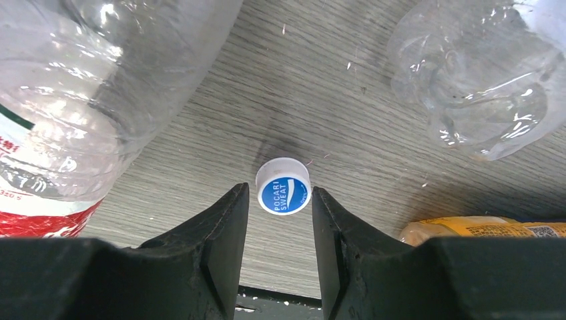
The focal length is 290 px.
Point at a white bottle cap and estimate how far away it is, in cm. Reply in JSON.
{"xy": [281, 177], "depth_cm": 14.5}
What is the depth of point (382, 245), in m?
0.07
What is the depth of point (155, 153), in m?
0.15
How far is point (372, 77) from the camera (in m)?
0.14
